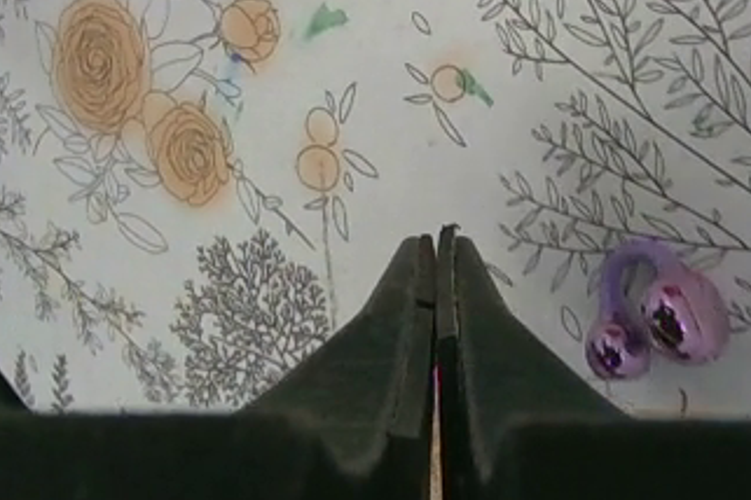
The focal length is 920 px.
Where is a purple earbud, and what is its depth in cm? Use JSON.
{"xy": [677, 321], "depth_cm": 16.5}
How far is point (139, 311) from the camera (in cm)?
25.9
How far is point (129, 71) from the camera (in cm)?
25.0
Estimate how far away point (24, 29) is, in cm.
27.1
